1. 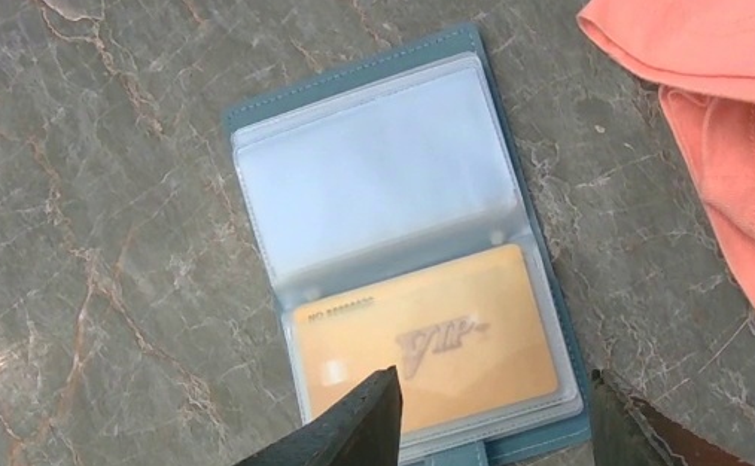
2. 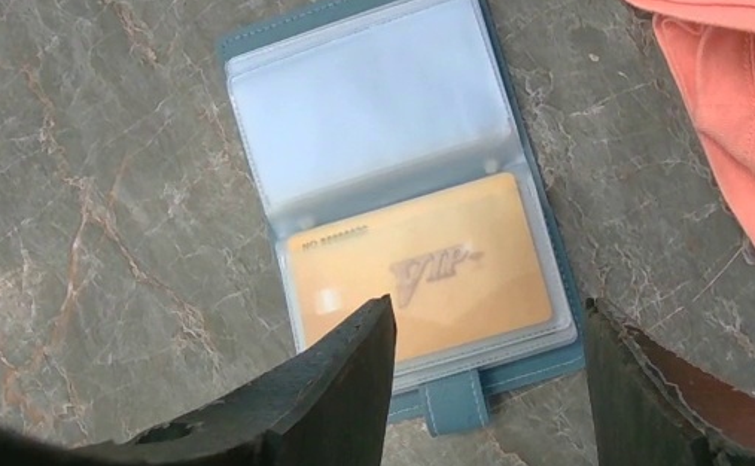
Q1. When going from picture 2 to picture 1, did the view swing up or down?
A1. Up.

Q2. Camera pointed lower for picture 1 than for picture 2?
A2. No.

